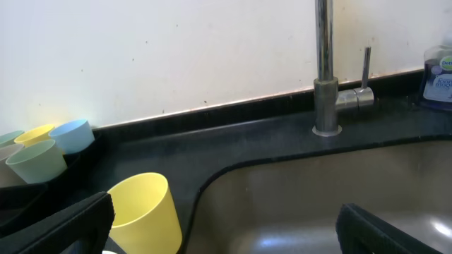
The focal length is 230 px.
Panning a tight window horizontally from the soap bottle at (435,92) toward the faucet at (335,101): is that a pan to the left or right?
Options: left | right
left
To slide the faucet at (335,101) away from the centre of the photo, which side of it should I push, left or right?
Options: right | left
left
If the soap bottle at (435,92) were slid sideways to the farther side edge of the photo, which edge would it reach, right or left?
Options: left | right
left
